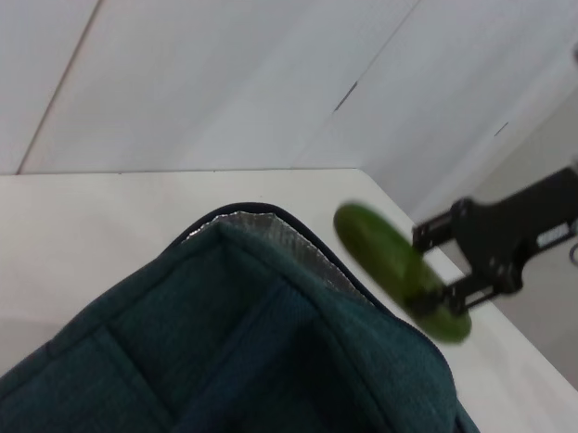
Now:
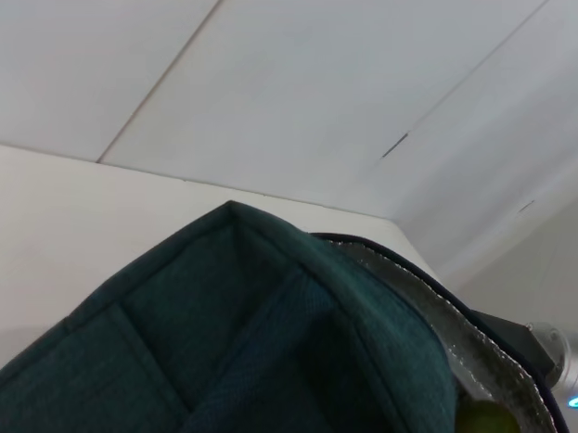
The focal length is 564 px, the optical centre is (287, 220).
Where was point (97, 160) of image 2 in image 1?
[17, 172]
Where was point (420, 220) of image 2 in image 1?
[391, 162]
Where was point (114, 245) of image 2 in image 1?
[43, 263]
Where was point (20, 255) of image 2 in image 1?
out of view
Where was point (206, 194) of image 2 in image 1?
[150, 183]
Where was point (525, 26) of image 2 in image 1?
out of view
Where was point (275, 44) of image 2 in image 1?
[182, 18]
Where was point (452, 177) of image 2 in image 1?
[416, 116]
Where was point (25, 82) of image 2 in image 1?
out of view
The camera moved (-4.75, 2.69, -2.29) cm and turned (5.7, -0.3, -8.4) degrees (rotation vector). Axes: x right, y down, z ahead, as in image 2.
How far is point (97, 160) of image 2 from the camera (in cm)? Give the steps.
Same point in image 1: (17, 172)
Lens distortion: small
Without the rotation = (17, 172) rotated by (-5.7, 0.3, 8.4) degrees = (28, 190)
Parallax in x = 28 - 97 = -69 px
Pixels from centre = 28 - 287 = -259 px
Depth = (focal length * move right - pixels from centre * move ahead) / parallax = (564 * (-4.75) - (-259) * (-2.29)) / (-69) = (-2679 - 593.11) / (-69) = -3272.11 / (-69) = 47.4 cm
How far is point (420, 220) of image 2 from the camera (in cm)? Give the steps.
Same point in image 1: (391, 162)
Lens distortion: small
Without the rotation = (391, 162) rotated by (-5.7, 0.3, 8.4) degrees = (397, 234)
Parallax in x = 397 - 420 = -23 px
Pixels from centre = 397 - 287 = 110 px
Depth = (focal length * move right - pixels from centre * move ahead) / parallax = (564 * (-4.75) - 110 * (-2.29)) / (-23) = (-2679 - (-251.9)) / (-23) = -2427.1 / (-23) = 105.5 cm
